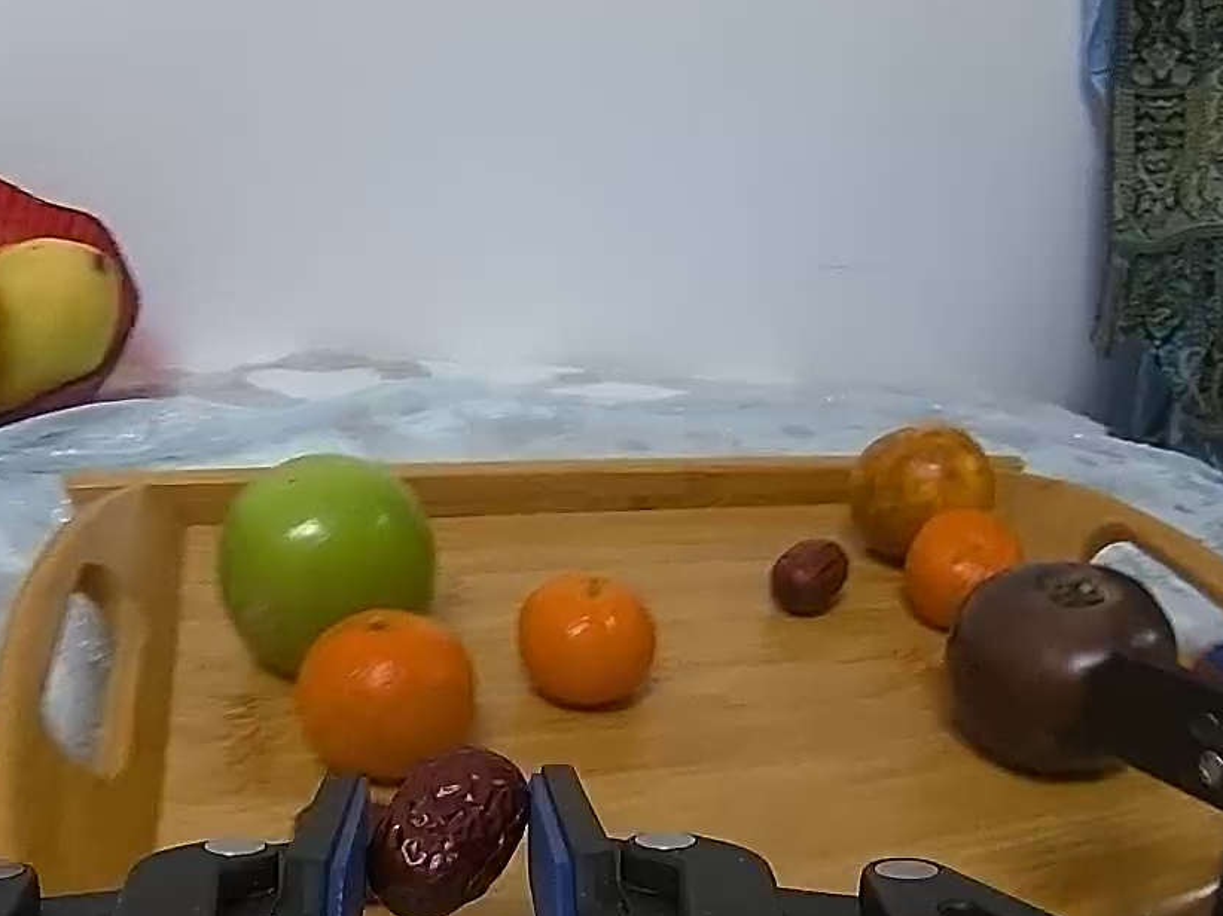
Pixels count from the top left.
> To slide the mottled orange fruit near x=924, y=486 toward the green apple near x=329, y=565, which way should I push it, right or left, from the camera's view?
Left.
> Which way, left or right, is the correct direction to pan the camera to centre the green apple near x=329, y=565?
Left.
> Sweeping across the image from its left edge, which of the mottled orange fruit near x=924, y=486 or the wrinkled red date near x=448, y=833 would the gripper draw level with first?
The wrinkled red date.
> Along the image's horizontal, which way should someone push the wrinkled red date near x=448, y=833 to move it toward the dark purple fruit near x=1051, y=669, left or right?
Right.
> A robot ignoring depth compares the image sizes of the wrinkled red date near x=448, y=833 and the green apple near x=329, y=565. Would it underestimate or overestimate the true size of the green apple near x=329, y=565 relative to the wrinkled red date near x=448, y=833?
Underestimate.
